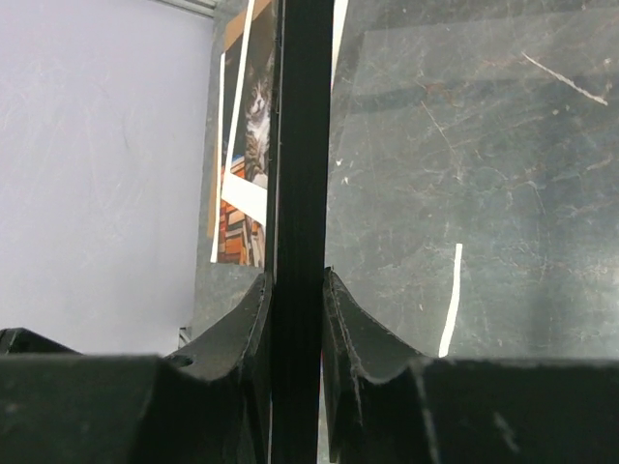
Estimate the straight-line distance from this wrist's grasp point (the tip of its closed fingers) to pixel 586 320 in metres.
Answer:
0.185

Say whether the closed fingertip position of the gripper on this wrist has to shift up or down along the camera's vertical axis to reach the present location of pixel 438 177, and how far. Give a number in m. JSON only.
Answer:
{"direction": "up", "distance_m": 0.061}

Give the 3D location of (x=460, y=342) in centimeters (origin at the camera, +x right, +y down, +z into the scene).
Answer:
(11.1, 8.1, 30.7)

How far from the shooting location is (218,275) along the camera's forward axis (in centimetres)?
75.9

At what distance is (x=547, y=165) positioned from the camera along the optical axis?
0.850ft

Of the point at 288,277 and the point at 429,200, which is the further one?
the point at 429,200

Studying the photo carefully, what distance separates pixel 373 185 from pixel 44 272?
725mm

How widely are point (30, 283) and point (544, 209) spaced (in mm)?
884

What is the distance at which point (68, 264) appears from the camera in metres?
0.831

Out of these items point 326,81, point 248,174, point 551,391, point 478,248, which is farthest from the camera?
point 248,174

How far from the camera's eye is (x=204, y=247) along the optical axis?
2.731 ft

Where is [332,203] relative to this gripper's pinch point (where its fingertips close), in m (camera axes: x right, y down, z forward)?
(0.029, -0.048, 0.309)

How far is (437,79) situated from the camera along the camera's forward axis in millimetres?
339

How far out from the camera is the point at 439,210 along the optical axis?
13.04 inches

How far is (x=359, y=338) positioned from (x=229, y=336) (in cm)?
2.7

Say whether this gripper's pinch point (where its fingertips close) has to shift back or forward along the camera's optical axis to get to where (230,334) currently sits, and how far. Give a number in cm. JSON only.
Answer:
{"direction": "back", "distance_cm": 6.2}

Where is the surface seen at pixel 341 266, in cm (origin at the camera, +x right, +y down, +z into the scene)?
(3.4, 3.6, 43.9)

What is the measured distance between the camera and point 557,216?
0.253 metres

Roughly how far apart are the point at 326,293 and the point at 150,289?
2.893ft

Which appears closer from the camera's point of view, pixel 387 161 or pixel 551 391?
pixel 551 391

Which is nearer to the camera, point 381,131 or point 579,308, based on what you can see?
point 579,308

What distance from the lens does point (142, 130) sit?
877mm

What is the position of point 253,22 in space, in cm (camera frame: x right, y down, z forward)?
(-8.9, -33.6, 66.8)

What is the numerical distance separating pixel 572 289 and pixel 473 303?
0.225 feet

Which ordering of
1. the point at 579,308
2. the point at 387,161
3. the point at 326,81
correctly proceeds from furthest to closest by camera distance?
the point at 387,161, the point at 579,308, the point at 326,81

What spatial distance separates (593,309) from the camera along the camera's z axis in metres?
0.233

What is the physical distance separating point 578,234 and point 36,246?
0.887 meters
